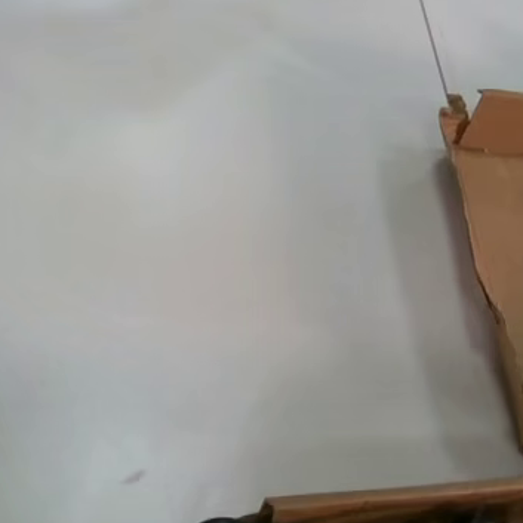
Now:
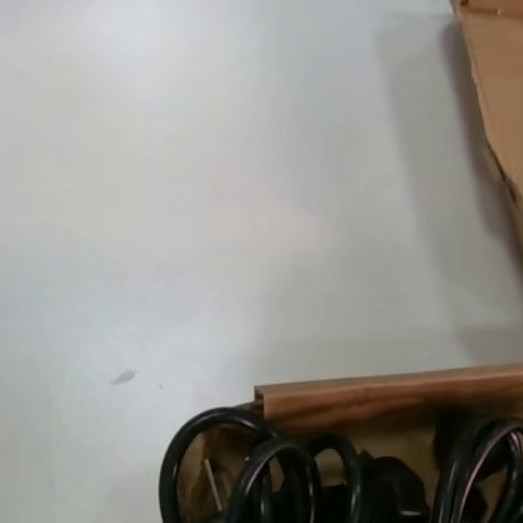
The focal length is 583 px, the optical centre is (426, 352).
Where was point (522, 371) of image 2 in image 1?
[504, 486]
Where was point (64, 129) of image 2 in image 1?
[92, 242]
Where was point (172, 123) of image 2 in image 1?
[191, 240]
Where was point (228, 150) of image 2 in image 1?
[241, 266]
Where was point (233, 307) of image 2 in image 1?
[239, 413]
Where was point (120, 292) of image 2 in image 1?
[135, 397]
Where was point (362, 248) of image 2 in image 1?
[359, 360]
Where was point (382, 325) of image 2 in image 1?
[375, 433]
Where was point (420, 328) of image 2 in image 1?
[409, 437]
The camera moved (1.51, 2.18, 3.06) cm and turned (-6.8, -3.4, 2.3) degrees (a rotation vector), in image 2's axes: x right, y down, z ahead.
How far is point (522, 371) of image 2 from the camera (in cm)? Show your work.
Same point in image 1: (504, 486)
Lens distortion: small
Corrected for the turn = (504, 486) rotated by (6.8, 3.4, -2.3) degrees = (542, 412)
Shift in y = 412 - 371 = 41 px
Pixels from centre = 412 - 352 = 60 px
Depth = (focal length * move down - pixels from centre * move ahead) / shift = (583 * 2.18 - 60 * 3.06) / 41 = (1270.94 - 183.6) / 41 = 1087.34 / 41 = 26.5 cm
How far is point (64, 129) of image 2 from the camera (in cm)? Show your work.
Same point in image 1: (92, 242)
Lens distortion: too large to triangulate
Depth ~ 30.2 cm
